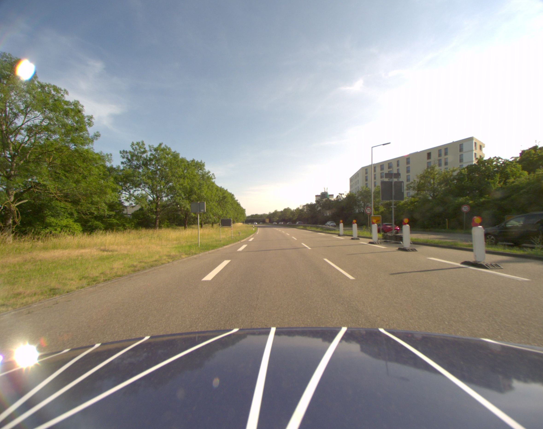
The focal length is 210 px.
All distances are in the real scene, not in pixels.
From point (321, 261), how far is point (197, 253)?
621 centimetres

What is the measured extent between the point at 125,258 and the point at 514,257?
15.9 m

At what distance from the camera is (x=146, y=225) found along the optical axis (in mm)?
37470

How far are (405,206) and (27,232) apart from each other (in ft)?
155

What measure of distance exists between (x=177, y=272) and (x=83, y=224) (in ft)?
61.3

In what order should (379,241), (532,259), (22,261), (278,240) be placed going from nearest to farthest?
(532,259) → (22,261) → (379,241) → (278,240)

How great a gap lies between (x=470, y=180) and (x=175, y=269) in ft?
114

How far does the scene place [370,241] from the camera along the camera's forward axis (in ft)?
49.5

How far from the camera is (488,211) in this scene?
22.0 meters

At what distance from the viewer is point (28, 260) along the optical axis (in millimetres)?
8330

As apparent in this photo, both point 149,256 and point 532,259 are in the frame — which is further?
point 149,256

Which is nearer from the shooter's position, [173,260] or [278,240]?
[173,260]

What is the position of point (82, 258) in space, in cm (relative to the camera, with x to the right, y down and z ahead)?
(-838, 199, 934)

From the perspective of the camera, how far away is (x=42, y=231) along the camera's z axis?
16151 mm

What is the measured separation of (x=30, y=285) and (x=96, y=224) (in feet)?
59.1

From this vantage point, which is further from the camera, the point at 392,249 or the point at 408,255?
the point at 392,249

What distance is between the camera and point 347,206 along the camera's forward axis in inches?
2081

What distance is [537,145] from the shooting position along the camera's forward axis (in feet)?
118

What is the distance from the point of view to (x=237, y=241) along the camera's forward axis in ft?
55.9

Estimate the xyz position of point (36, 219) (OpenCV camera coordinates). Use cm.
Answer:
(-1785, 42, 1618)

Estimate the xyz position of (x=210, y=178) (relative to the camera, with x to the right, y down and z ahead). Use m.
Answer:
(-10.78, -6.17, 37.41)

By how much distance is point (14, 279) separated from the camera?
6364 millimetres

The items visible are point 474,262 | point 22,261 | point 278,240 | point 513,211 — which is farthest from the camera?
point 513,211
